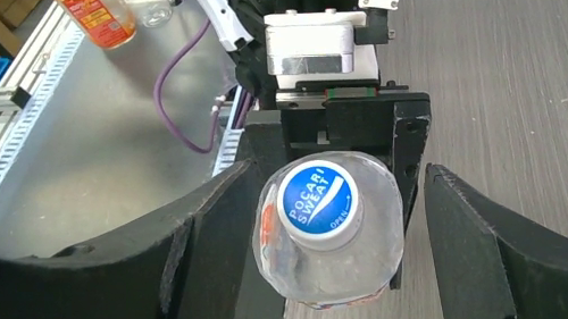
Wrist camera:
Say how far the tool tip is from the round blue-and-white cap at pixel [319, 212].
0.6 inches
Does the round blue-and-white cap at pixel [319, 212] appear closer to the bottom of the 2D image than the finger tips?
yes
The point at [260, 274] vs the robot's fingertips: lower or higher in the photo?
lower
